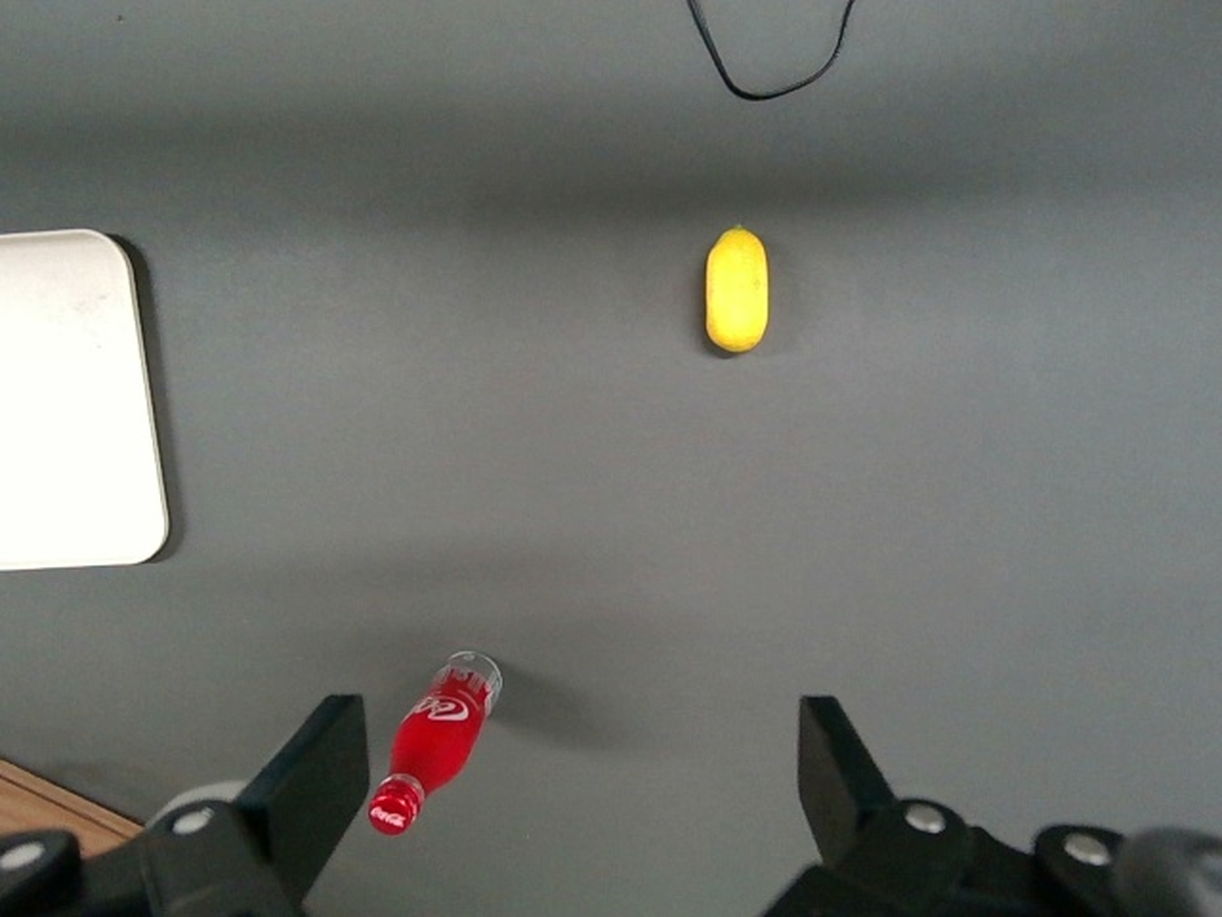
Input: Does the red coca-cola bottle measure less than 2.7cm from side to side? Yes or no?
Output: No.
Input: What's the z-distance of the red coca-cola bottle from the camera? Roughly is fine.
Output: Close to 49cm.
